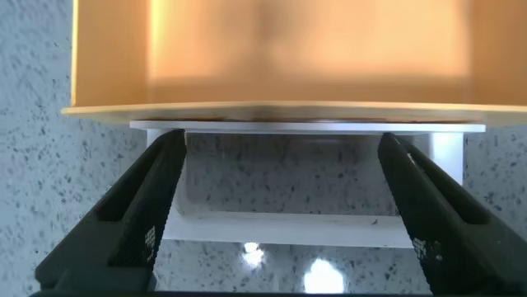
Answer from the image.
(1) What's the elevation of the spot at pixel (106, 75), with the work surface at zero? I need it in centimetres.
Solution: 4.4
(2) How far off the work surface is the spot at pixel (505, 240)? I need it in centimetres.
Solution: 9.1
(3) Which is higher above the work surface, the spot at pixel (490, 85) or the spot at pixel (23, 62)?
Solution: spot at pixel (490, 85)
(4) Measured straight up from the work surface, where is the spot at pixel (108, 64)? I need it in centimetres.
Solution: 4.2
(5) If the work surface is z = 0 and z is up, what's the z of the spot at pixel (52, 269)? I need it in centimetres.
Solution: 10.4
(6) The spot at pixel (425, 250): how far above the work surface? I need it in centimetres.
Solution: 7.4
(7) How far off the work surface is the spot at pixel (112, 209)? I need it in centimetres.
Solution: 8.8
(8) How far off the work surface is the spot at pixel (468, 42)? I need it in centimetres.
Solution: 0.0
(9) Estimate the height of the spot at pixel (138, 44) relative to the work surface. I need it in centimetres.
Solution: 1.7
